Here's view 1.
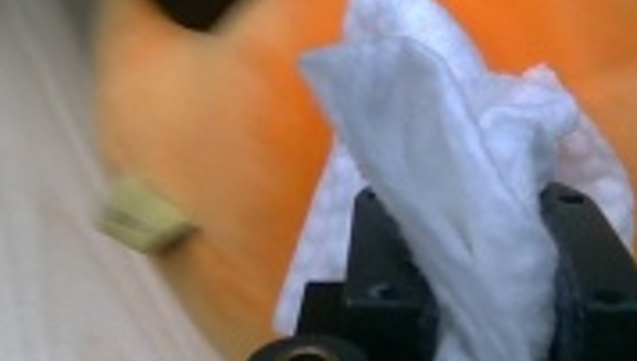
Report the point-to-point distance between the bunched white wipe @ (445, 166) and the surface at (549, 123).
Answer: approx. 2.0 centimeters
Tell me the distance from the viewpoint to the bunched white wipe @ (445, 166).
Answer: approx. 8.5 centimeters
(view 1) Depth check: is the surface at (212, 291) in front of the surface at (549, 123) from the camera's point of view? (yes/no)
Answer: no
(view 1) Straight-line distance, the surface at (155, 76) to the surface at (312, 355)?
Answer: approx. 8.3 centimeters
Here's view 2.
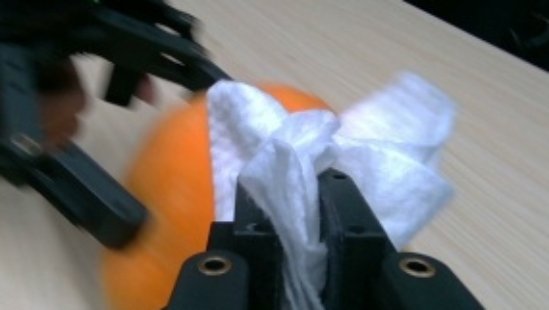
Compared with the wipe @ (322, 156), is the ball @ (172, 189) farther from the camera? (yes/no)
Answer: yes
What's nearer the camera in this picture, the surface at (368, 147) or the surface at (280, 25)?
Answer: the surface at (368, 147)
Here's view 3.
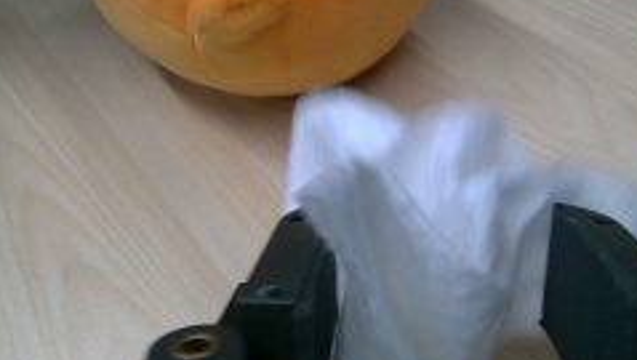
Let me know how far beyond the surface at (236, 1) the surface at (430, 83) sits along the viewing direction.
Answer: approx. 5.4 centimeters
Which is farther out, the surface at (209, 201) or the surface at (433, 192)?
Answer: the surface at (209, 201)
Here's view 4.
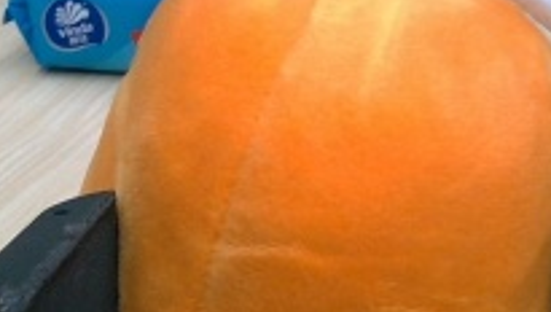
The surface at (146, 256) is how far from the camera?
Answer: approx. 8.2 centimeters
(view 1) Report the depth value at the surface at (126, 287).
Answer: approx. 19.3 centimeters
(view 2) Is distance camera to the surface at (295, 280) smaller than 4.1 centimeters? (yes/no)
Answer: no
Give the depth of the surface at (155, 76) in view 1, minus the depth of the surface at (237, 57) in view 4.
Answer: 6.1 centimeters
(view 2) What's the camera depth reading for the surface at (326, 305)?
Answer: approx. 7.8 centimeters
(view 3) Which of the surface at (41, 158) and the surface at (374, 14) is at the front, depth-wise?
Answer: the surface at (374, 14)
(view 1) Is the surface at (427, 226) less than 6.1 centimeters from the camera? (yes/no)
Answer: no
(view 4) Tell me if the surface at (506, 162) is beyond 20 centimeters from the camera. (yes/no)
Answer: no
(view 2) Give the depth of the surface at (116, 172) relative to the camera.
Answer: approx. 28.4 centimeters
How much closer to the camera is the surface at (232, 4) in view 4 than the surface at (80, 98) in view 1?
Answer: 14.7 centimeters
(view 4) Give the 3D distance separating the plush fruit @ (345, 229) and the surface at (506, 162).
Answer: approx. 2.5 centimeters
